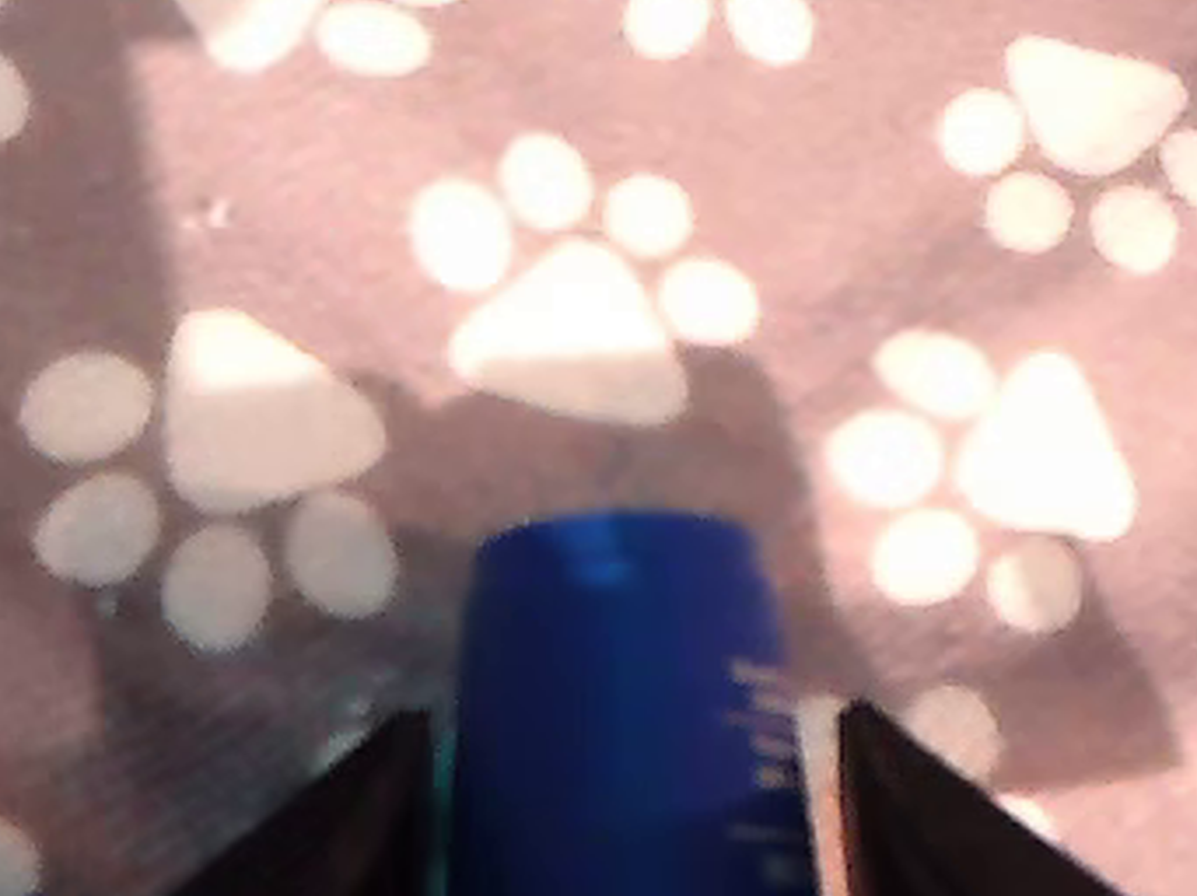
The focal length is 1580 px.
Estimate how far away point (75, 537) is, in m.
0.137
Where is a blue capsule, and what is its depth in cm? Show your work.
Pixel: (628, 817)
Edge pixels: (440, 826), (814, 850)
Span in the image = √((814 - 440)² + (850 - 826)²) = 375 px
Physical span ≈ 2.7 cm
Depth = focal length · physical span / span in the image = 1580 · 2.7 / 375 = 11.4 cm
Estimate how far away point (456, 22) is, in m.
0.165
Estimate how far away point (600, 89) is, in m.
0.166
